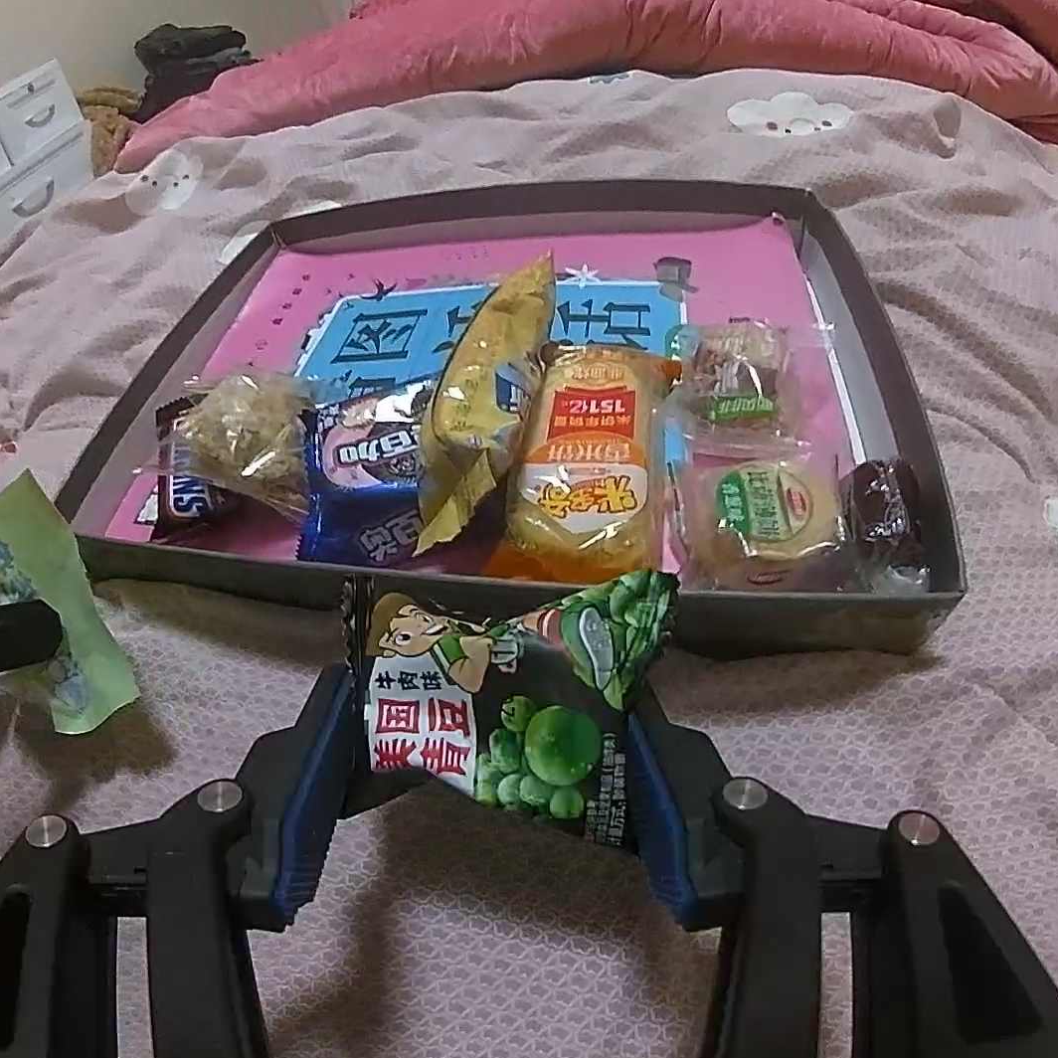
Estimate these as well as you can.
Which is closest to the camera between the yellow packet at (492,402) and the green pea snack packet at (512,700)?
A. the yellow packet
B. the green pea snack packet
B. the green pea snack packet
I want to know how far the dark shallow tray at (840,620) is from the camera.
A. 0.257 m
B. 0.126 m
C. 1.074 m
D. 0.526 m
B. 0.126 m
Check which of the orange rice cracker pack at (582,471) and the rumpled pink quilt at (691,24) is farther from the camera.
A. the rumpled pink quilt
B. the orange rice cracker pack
A. the rumpled pink quilt
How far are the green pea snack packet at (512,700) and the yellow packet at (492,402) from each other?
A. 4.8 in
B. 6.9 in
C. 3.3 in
C. 3.3 in
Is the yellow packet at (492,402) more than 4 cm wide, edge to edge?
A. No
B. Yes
A. No
